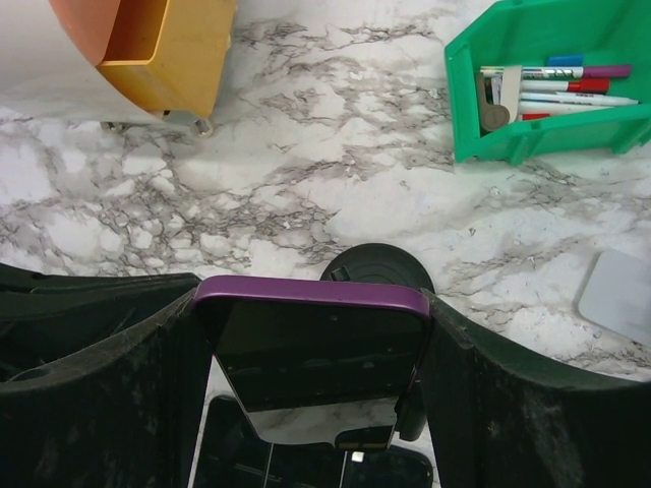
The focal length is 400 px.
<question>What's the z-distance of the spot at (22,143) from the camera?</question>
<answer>52.1 cm</answer>
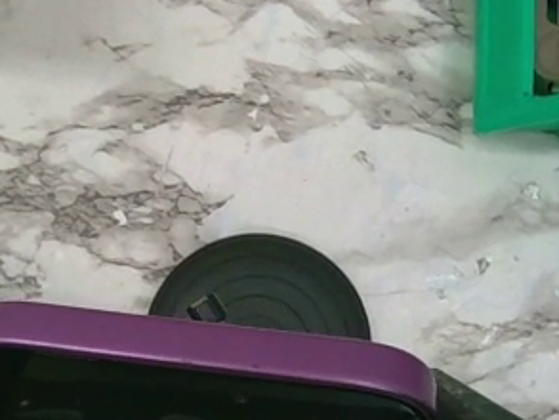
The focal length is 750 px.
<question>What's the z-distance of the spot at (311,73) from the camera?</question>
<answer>39.6 cm</answer>
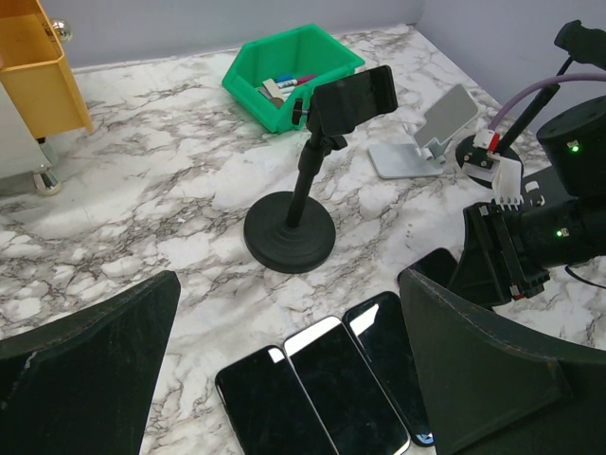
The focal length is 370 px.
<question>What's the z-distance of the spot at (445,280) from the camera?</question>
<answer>45.8 cm</answer>
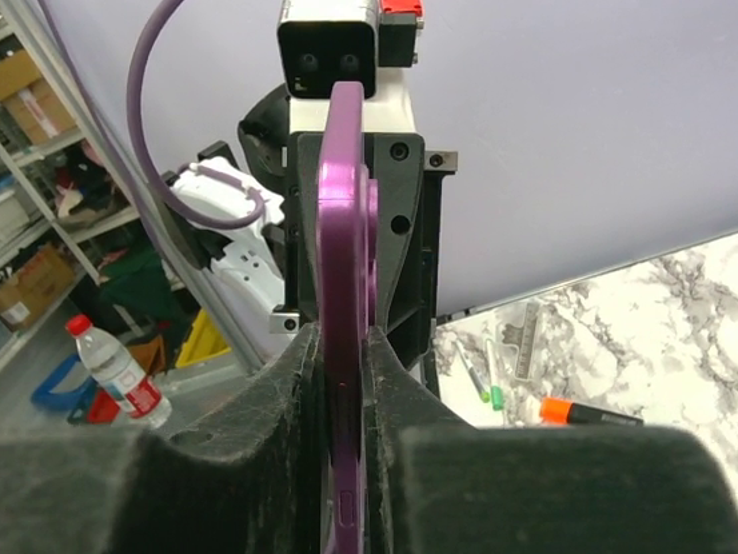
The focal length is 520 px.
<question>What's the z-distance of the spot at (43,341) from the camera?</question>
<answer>220.9 cm</answer>
